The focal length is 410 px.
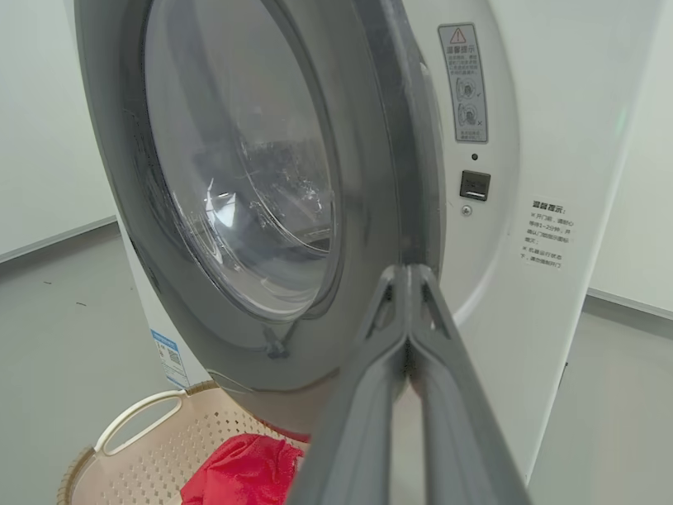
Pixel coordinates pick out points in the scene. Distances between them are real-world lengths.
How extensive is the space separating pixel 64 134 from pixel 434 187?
1102 millimetres

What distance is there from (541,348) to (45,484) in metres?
0.658

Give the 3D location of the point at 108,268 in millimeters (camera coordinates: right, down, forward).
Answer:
(-574, 42, 1105)

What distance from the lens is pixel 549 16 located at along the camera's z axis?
0.208 meters

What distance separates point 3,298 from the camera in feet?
3.242

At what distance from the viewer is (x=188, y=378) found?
2.067 ft

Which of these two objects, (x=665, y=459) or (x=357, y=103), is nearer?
(x=357, y=103)

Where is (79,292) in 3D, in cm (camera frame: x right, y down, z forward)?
(-58.6, 9.5, 100.1)

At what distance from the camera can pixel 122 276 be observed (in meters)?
1.066

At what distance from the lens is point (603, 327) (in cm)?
81.2

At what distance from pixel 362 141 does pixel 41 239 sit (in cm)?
112.4

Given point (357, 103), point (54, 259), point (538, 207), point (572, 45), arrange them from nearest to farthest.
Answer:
point (357, 103), point (572, 45), point (538, 207), point (54, 259)

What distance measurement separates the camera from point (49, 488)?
0.562m

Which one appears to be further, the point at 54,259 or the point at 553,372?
the point at 54,259

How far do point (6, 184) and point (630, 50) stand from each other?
3.825 ft

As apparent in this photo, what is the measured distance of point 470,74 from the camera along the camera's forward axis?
0.259m

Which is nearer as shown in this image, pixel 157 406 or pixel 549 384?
pixel 549 384

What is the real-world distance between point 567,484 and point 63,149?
48.13 inches

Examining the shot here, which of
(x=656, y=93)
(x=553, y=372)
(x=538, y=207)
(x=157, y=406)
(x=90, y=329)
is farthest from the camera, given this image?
(x=90, y=329)

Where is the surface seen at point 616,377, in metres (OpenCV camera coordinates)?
(0.521, 0.233, 0.683)

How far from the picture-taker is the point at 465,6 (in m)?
0.245

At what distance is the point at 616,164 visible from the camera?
21.4 cm

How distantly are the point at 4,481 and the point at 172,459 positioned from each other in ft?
0.858
